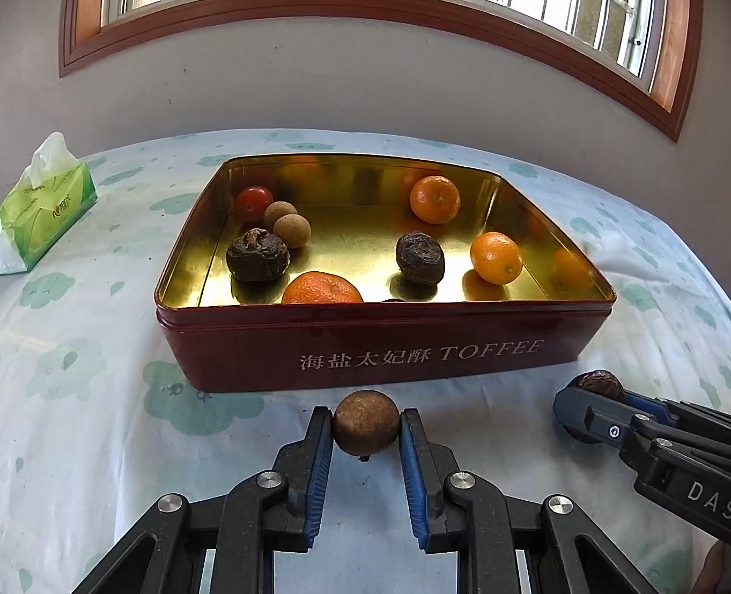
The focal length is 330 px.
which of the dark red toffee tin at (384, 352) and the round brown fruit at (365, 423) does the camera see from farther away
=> dark red toffee tin
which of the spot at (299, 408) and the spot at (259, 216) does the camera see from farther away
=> spot at (259, 216)
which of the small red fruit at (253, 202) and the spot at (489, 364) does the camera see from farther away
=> small red fruit at (253, 202)
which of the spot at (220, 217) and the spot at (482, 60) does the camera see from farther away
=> spot at (482, 60)
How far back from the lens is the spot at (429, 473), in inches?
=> 3
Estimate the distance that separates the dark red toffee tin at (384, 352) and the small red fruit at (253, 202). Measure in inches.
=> 6
